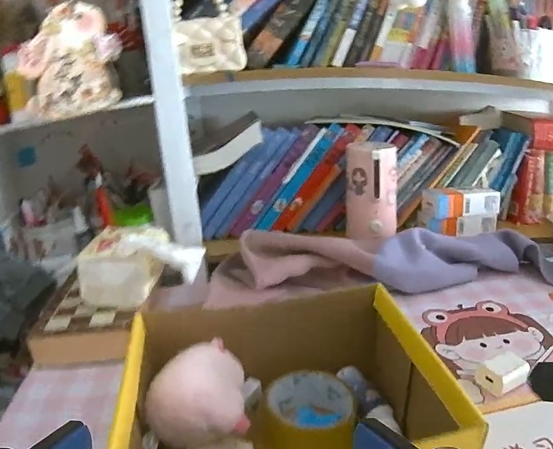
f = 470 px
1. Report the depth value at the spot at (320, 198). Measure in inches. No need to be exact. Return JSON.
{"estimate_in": 31}
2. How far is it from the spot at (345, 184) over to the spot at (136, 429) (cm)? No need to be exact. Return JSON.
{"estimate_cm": 54}
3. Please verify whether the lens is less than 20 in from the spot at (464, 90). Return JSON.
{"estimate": false}
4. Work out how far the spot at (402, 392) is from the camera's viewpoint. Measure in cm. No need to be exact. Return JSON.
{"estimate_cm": 38}
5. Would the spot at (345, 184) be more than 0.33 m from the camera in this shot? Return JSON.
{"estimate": true}
